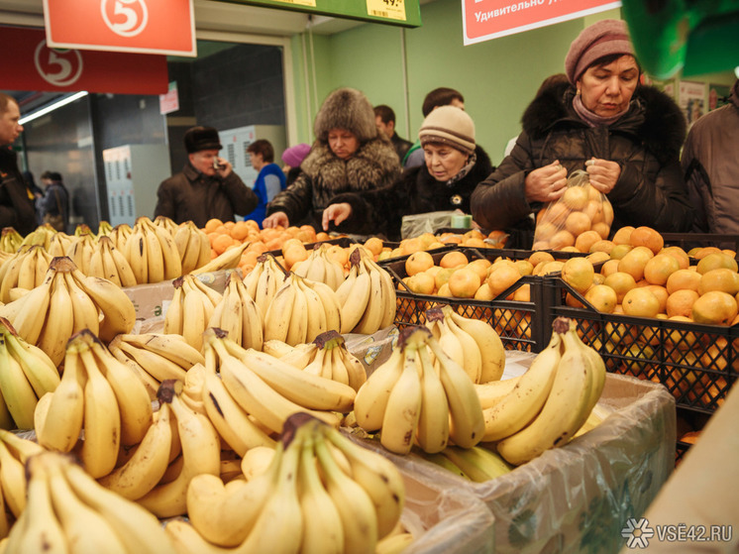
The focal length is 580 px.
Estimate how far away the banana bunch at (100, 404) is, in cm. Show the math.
Endpoints: (103, 343), (41, 445)
Actual span ≈ 19.1 cm
Span in the image = √((103 - 41)² + (445 - 343)²) = 119 px
Distance = focal length × actual span / span in the image = 580 × 19.1 / 119 = 93.1 cm
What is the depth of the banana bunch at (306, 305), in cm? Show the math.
Endpoints: (264, 312), (340, 312)
Actual span ≈ 20.8 cm
Span in the image = 340 - 264 = 76 px
Distance = focal length × actual span / span in the image = 580 × 20.8 / 76 = 158.7 cm
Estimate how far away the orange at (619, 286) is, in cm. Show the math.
Endpoints: (605, 277), (622, 300)
Actual span ≈ 8.0 cm
Span in the image = √((622 - 605)² + (300 - 277)²) = 29 px
Distance = focal length × actual span / span in the image = 580 × 8.0 / 29 = 160.0 cm
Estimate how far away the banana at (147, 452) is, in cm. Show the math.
Endpoints: (169, 408), (104, 486)
Actual span ≈ 16.3 cm
Span in the image = √((169 - 104)² + (486 - 408)²) = 102 px
Distance = focal length × actual span / span in the image = 580 × 16.3 / 102 = 92.7 cm
